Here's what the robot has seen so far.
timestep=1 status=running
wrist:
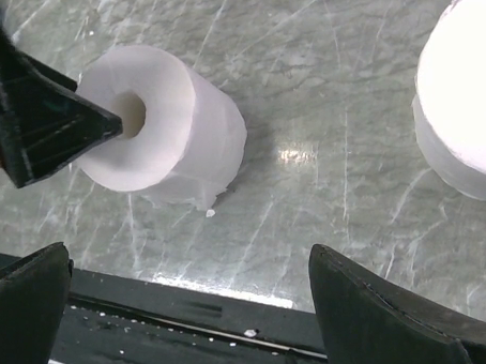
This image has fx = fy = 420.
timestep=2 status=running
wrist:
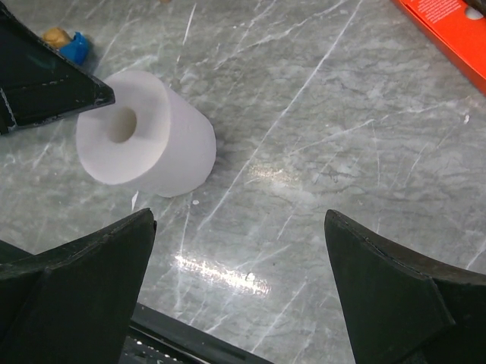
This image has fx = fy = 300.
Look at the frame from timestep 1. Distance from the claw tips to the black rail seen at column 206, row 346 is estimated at 25.1 centimetres.
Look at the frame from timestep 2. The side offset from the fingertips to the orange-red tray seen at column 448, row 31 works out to 19.8 centimetres to the right.
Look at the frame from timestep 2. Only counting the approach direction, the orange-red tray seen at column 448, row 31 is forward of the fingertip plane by 21.5 centimetres.
